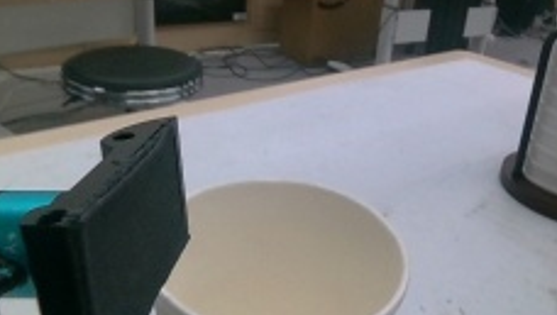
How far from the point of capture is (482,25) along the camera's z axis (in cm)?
265.2

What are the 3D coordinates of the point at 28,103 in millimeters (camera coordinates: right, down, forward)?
(-923, -201, 2074)

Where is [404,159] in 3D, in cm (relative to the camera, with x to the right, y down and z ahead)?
(10.3, 0.2, 42.6)

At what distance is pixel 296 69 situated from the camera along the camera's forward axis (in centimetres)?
267.9

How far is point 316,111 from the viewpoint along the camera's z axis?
1.674 feet

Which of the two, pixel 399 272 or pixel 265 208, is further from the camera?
pixel 265 208

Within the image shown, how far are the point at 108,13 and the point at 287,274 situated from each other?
1913mm

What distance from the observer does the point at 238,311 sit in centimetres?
19.0

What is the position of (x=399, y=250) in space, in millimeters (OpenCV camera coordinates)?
(37, 29, 161)

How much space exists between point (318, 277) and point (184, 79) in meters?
1.10

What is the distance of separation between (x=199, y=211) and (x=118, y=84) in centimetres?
105.9

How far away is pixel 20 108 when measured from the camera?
2038 mm

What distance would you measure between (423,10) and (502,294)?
2.23 meters

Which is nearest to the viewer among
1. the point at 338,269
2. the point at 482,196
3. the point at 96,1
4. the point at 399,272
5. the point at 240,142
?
the point at 399,272

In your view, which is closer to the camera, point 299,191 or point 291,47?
point 299,191

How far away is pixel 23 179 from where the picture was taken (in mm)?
370

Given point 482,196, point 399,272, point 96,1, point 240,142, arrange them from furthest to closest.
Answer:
point 96,1 > point 240,142 > point 482,196 > point 399,272

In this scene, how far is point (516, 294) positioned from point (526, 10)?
4067 mm

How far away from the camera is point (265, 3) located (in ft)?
9.74

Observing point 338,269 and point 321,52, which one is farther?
point 321,52

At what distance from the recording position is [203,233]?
0.18 meters

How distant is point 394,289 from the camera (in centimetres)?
15.1

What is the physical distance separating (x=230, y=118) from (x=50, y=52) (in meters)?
2.12
